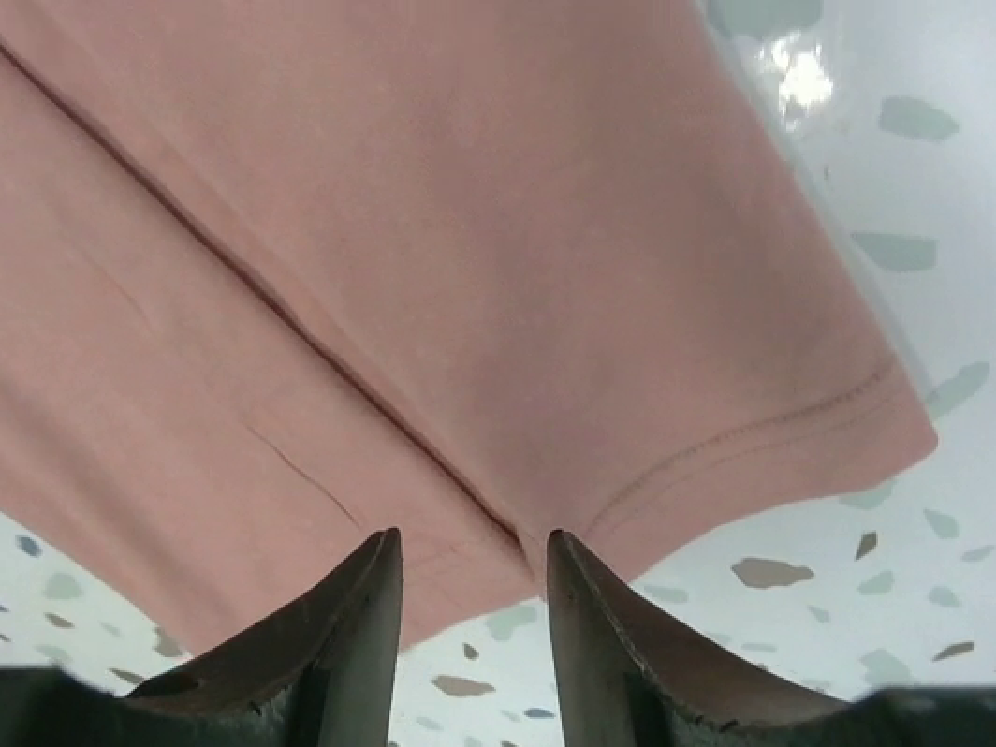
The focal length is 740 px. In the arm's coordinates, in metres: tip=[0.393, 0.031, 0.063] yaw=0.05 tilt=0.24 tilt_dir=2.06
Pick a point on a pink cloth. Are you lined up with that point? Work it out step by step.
Pink cloth: pixel (249, 283)
Where the gripper would land: (495, 406)
Error right in the image ≈ -0.060 m
Error up in the image ≈ 0.031 m
Image right, in the arm's axes = (cos(yaw), sin(yaw)) = (cos(0.05), sin(0.05)) = (0.999, 0.050)
Image up, in the arm's axes = (-sin(yaw), cos(yaw)) = (-0.050, 0.999)
Move = error right * image right + error up * image up = -0.060 * (0.999, 0.050) + 0.031 * (-0.050, 0.999) = (-0.061, 0.028) m
Target = tip + move = (0.393, 0.031) + (-0.061, 0.028) = (0.332, 0.059) m
Length of the move = sqrt((-0.061)^2 + 0.028^2) = 0.067 m
Lined up (within 0.02 m)? 0.067 >= 0.02, so no
